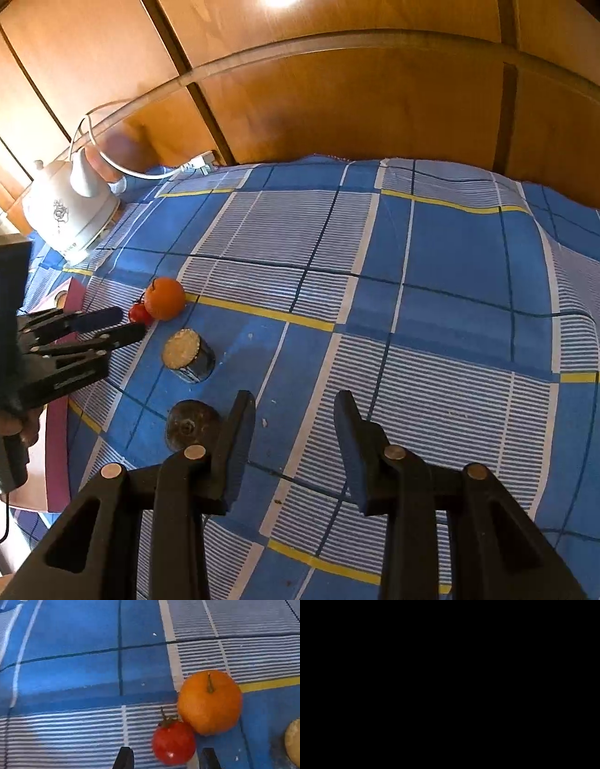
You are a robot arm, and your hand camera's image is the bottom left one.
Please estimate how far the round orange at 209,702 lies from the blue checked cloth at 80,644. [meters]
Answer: 0.12 meters
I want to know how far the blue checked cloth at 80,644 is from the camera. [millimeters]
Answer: 178 millimeters
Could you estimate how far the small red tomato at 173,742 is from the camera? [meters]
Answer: 0.12 meters
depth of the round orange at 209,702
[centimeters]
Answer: 12 centimeters
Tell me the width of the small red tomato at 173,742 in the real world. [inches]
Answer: 1 inch
